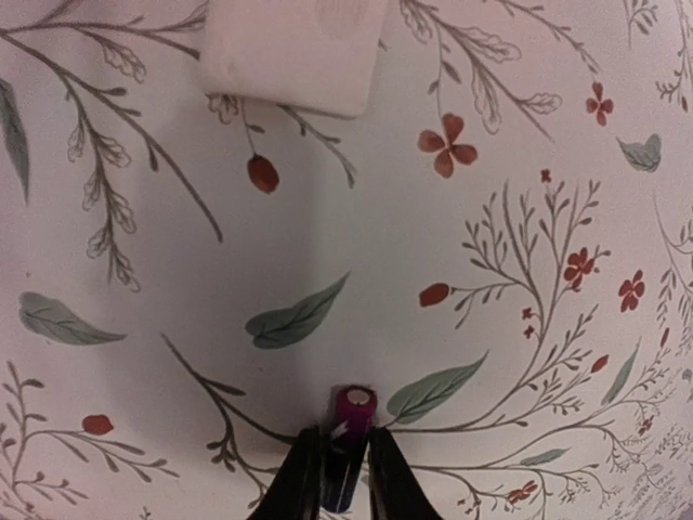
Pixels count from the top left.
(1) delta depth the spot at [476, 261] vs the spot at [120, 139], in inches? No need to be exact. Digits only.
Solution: 1
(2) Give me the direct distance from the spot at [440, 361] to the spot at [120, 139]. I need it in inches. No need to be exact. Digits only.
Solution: 4
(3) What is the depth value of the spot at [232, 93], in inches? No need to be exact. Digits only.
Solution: 3
